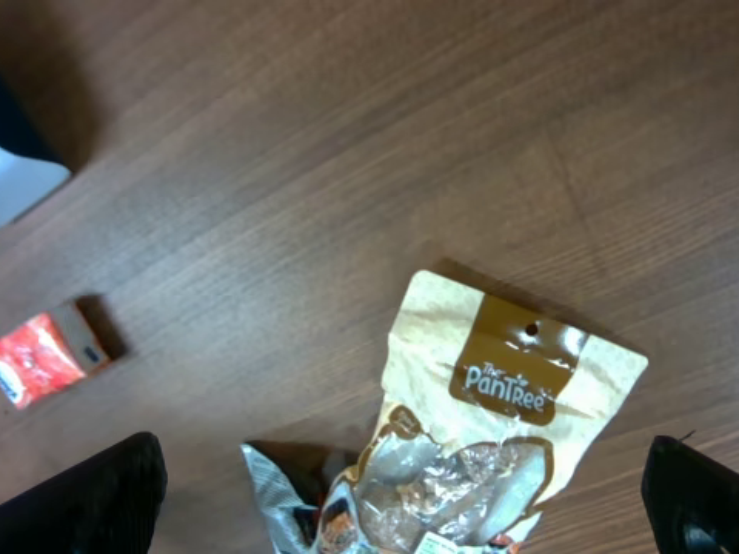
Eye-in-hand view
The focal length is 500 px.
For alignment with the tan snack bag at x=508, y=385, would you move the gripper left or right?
Right.
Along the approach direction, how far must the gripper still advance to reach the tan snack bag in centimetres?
17.2 centimeters.
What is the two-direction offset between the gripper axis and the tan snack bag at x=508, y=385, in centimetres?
Right 6.2 centimeters; down 11.2 centimeters.
